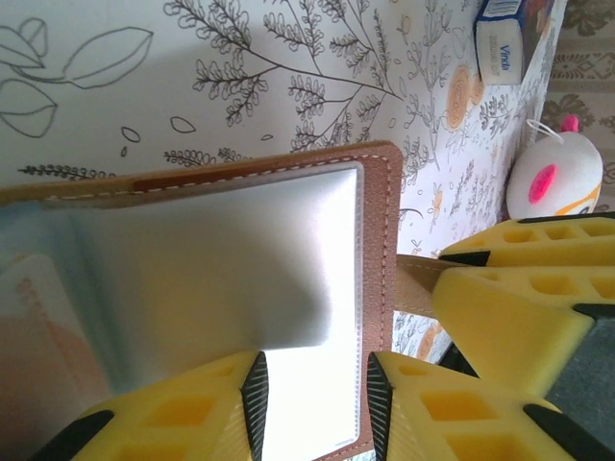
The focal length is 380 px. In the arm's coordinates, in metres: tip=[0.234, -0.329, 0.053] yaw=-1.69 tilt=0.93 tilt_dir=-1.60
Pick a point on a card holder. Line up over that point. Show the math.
Card holder: pixel (190, 266)
Where the gripper would land: (304, 361)
Offset right in the image ≈ -0.021 m
Offset up in the image ≈ 0.032 m
Image right, in the arm's axes = (cos(yaw), sin(yaw)) = (cos(-1.69), sin(-1.69)) = (-0.119, -0.993)
Image up, in the arm's axes = (-sin(yaw), cos(yaw)) = (0.993, -0.119)
Move = offset right · image right + offset up · image up = -0.021 · (-0.119, -0.993) + 0.032 · (0.993, -0.119) = (0.034, 0.017) m
Target = tip + move = (0.234, -0.329) + (0.034, 0.017) = (0.268, -0.312) m
Length of the move = √(0.034² + 0.017²) = 0.038 m
Lined up to begin with (within 0.02 m)? 0.038 ≥ 0.02, so no
